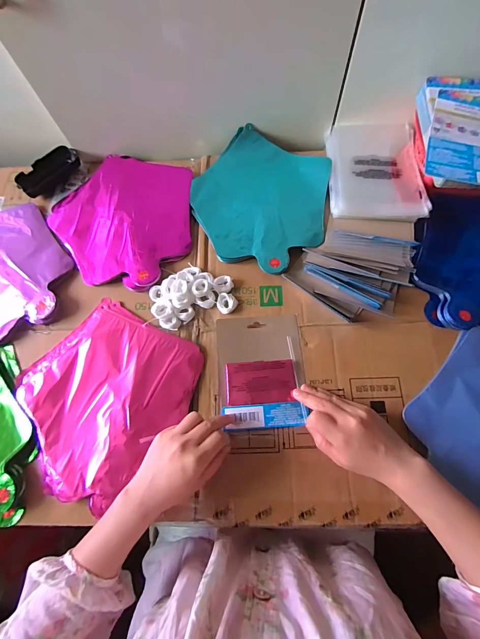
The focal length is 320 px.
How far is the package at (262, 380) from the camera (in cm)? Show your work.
Endpoints: (262, 317), (262, 429)
Physical span: about 15.2 cm
Apparent span = 429 - 317 = 112 px
Distance = focal length * physical span / apparent span = 320 * 15.2 / 112 = 43.4 cm
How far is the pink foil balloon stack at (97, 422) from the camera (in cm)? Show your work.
Endpoints: (179, 337), (48, 494)
Physical span: about 27.4 cm
Apparent span = sqrt((179 - 48)^2 + (494 - 337)^2) = 204 px
Distance = focal length * physical span / apparent span = 320 * 27.4 / 204 = 43.0 cm
